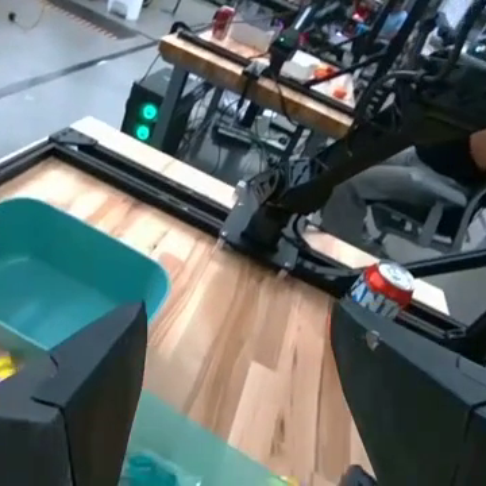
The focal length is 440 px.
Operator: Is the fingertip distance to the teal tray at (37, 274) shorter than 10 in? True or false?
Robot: false
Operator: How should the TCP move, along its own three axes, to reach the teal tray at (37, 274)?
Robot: 8.0 in to the left / 5.8 in down / 14.4 in forward
